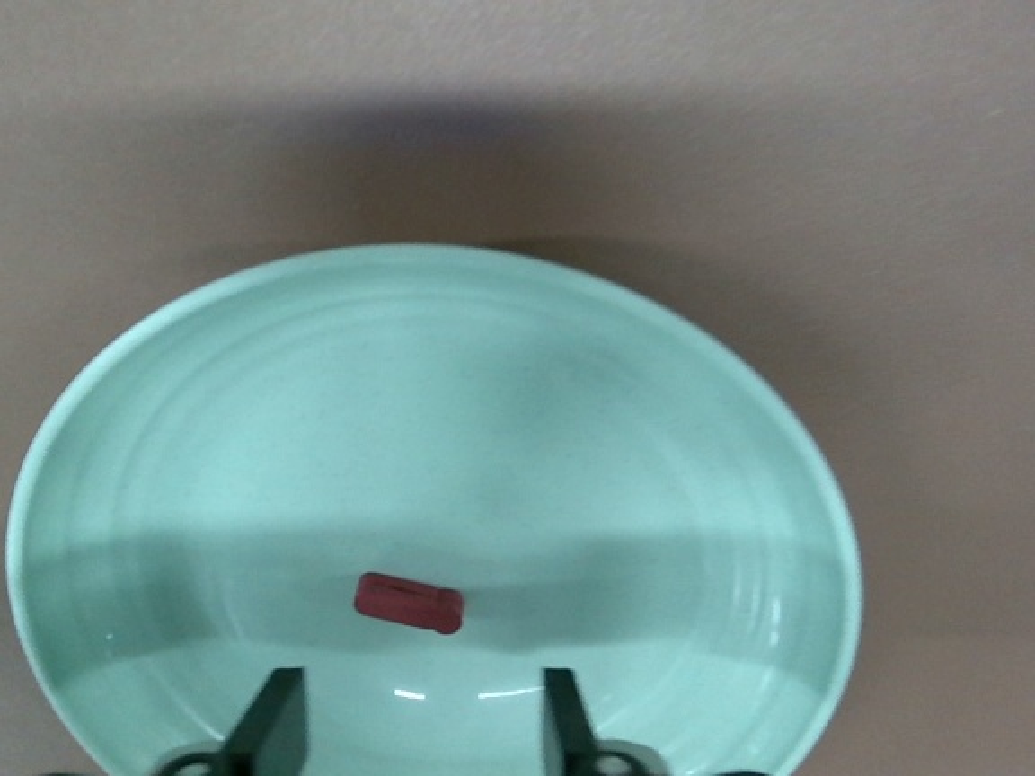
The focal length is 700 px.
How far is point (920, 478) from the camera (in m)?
0.169
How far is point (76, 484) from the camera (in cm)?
15.5
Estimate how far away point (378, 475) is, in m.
0.166
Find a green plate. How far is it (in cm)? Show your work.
Location: (155, 396)
Edges: (6, 554), (858, 554)
Span in the image = 858 - 6 = 852 px
Physical span ~ 18.8 cm
Distance = focal length * physical span / span in the image = 700 * 18.8 / 852 = 15.4 cm
